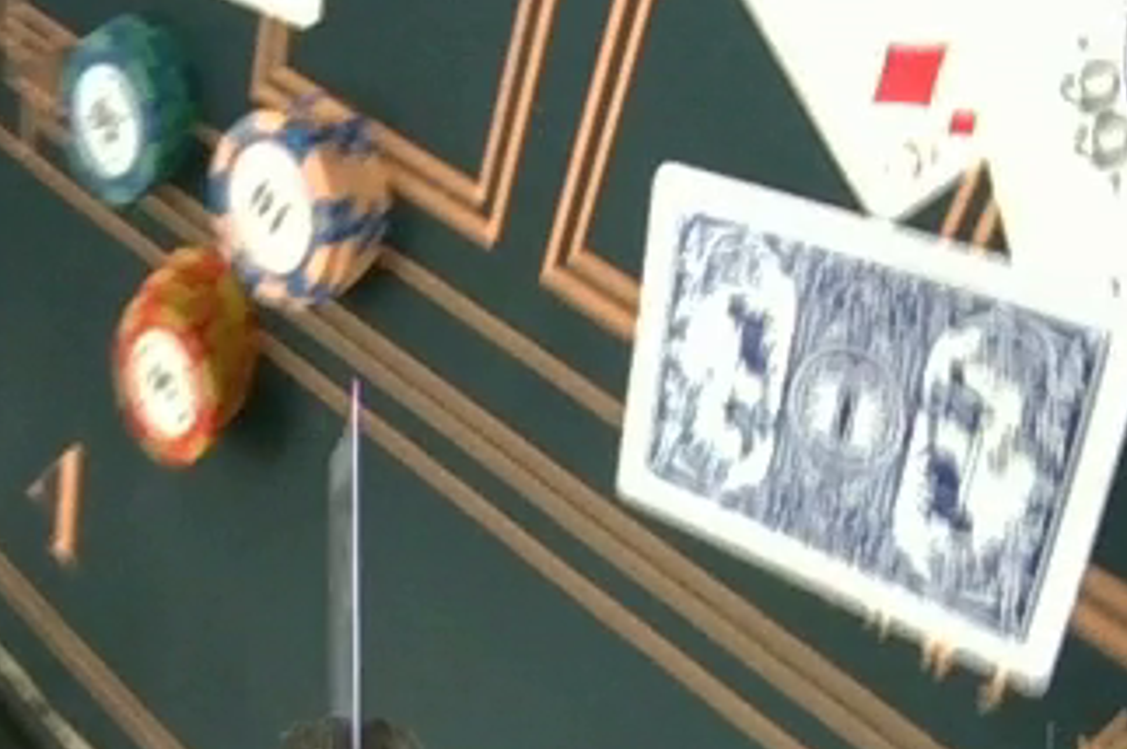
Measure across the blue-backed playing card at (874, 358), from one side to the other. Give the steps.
True size ~ 6.3 cm
Edge pixels: (810, 585), (910, 235)
Size in the image = sqrt((910 - 810)**2 + (585 - 235)**2) = 364 px
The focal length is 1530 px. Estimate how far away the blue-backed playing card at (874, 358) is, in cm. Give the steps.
Depth = focal length * true size / size in the image = 1530 * 6.3 / 364 = 26.5 cm
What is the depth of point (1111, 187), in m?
0.21
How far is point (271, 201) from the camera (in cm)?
32.1
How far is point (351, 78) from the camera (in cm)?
31.5
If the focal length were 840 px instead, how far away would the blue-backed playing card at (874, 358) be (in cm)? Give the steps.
Depth = focal length * true size / size in the image = 840 * 6.3 / 364 = 14.5 cm
